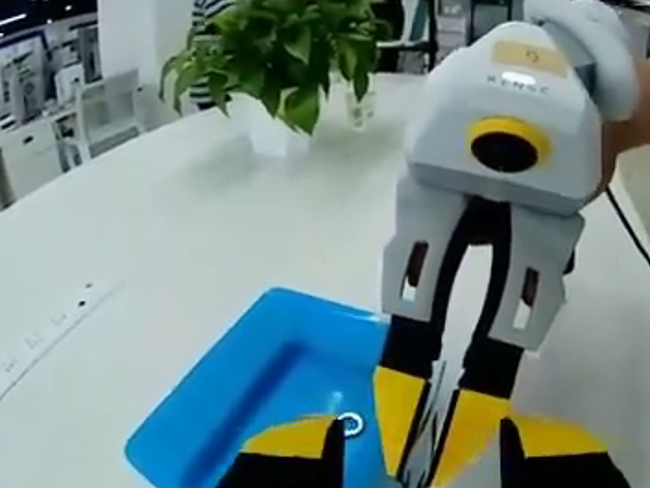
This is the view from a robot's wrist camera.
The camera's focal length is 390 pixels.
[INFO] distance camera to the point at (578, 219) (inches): 5.5
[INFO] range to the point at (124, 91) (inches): 86.8
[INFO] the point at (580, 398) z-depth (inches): 8.7
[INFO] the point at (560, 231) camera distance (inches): 5.6
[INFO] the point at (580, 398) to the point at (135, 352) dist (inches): 14.4
